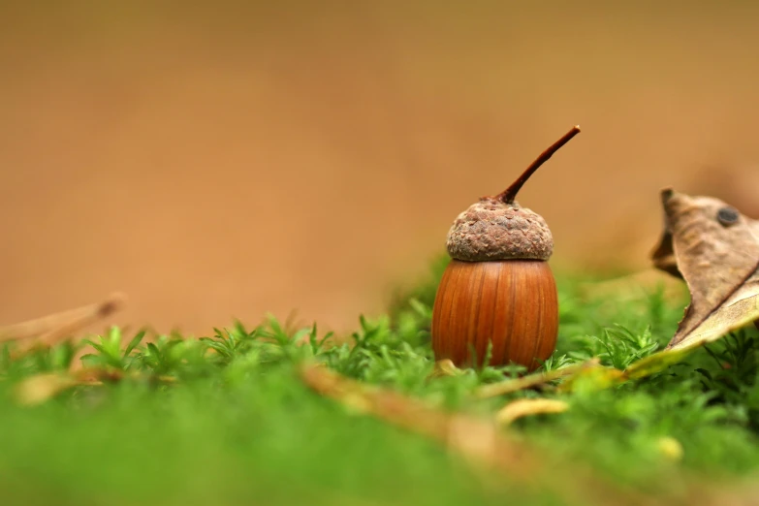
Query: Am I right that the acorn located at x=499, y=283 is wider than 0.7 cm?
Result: Yes.
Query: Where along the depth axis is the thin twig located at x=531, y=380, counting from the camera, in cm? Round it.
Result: It's about 13 cm away.
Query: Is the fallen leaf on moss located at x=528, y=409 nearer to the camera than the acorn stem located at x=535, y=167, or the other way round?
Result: It's the fallen leaf on moss.
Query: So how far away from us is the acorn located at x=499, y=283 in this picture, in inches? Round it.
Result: The acorn located at x=499, y=283 sits about 6 in away.
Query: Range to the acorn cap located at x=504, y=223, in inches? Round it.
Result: I'd say 6 in.
